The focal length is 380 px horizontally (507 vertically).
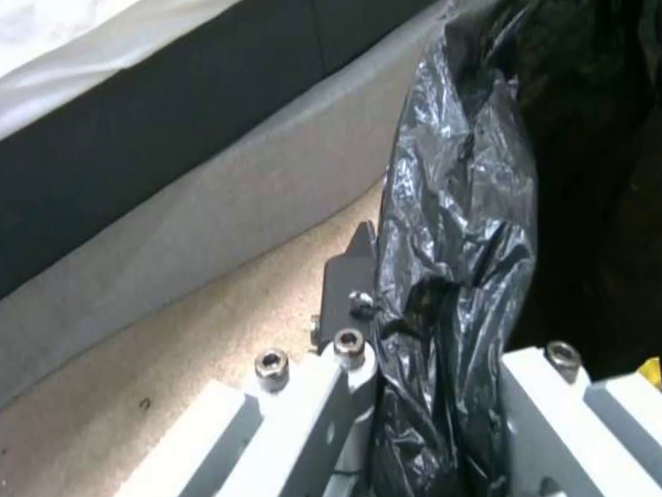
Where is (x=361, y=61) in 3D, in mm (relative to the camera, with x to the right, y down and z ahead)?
(50, -235, 635)

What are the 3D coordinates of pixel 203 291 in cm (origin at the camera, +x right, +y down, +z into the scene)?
(-21.5, 5.4, 63.4)

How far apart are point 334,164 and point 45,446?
52.3cm

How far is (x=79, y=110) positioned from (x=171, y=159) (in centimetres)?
11.5

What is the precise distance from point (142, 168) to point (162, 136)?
0.040 m

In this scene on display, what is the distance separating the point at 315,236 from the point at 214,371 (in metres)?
0.245

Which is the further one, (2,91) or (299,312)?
(299,312)

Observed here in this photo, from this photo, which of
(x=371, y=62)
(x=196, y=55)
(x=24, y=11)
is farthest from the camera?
(x=371, y=62)

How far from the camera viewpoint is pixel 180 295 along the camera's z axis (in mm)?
625

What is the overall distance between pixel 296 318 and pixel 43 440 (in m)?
0.367

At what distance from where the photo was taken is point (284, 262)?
0.647m

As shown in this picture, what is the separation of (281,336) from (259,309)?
0.061m

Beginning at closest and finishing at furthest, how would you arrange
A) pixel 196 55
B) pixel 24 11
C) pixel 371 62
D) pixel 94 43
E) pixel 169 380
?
pixel 24 11 < pixel 94 43 < pixel 196 55 < pixel 169 380 < pixel 371 62

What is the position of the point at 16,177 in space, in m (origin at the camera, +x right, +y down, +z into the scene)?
(-0.328, -0.056, 0.393)

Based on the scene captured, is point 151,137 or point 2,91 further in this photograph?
point 151,137

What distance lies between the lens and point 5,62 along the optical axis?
1.096 ft

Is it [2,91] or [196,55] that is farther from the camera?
[196,55]

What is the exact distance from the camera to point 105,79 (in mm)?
410

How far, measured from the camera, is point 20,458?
504mm

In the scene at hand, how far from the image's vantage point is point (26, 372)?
0.551 m

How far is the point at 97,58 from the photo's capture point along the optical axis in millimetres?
385

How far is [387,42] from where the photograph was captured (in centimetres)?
66.3

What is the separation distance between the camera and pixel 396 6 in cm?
65.5
